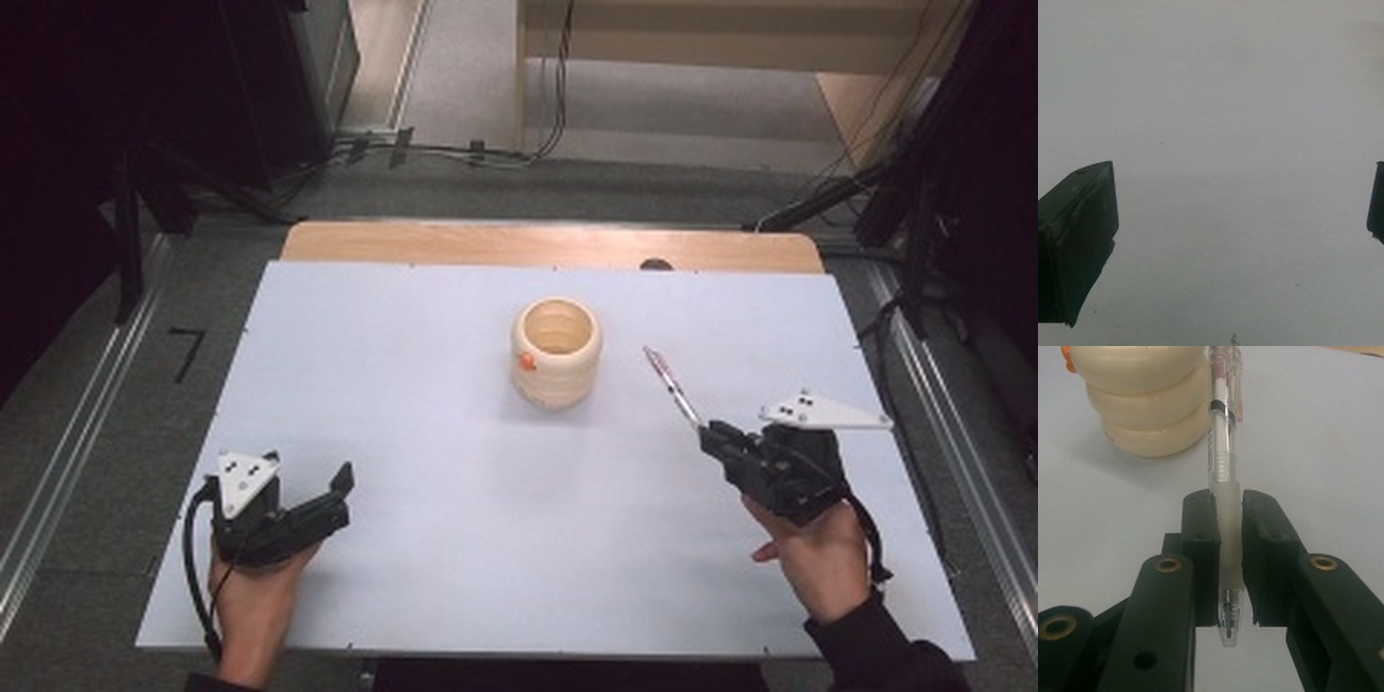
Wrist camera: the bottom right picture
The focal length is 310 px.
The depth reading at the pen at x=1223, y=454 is 11.4 cm.
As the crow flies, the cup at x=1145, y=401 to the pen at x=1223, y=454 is 13.5 cm.
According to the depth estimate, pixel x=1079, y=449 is 29.0 cm from the camera.
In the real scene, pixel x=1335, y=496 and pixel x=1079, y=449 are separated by 23.0 cm, point to point.
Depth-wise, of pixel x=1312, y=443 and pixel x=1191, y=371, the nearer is pixel x=1191, y=371.
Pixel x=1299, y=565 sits 7.6 cm from the camera.
